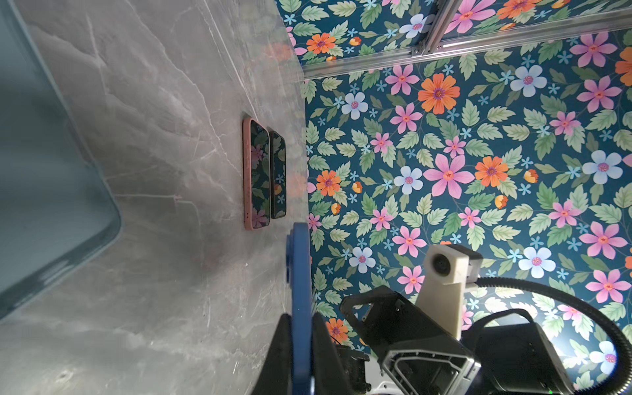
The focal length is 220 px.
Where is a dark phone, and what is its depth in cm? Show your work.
Pixel: (277, 163)
Opposite edges: (277, 133), (279, 217)
Span in pixels = √((279 - 277)² + (217 - 133)²) = 84 px
Physical span ≈ 15.0 cm
Depth = focal length · physical span / span in pixels = 220 · 15.0 / 84 = 39.3 cm
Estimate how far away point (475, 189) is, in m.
0.681
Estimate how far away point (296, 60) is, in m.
0.624
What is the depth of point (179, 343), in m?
0.187
